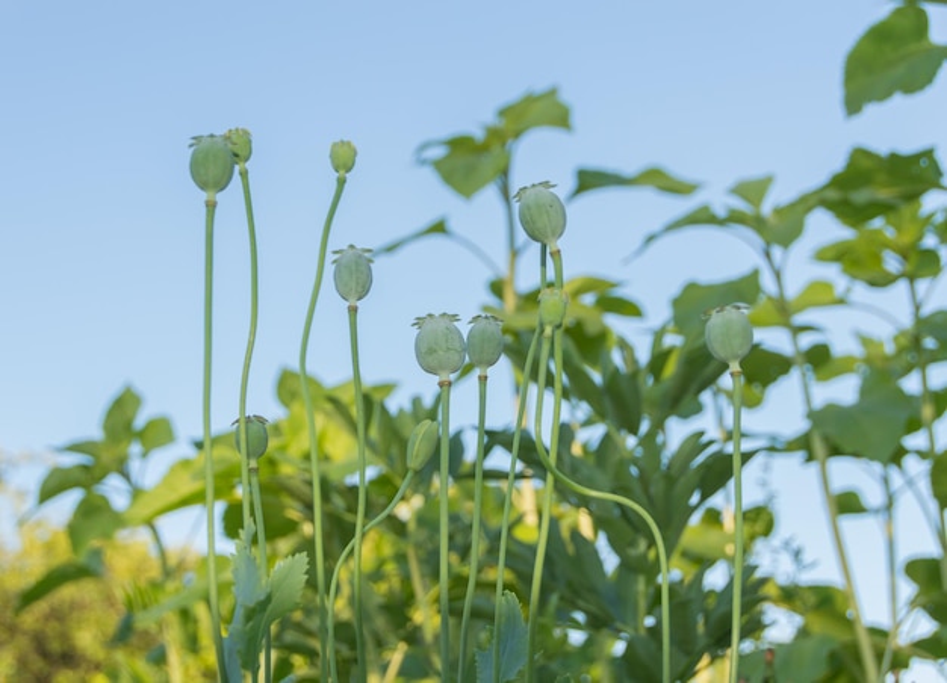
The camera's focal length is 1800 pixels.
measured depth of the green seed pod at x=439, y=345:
133 centimetres
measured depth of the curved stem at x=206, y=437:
133 centimetres
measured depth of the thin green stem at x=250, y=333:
139 centimetres
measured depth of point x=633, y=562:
194 centimetres
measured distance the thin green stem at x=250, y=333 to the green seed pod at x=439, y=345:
16 centimetres
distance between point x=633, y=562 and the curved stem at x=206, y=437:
73 centimetres
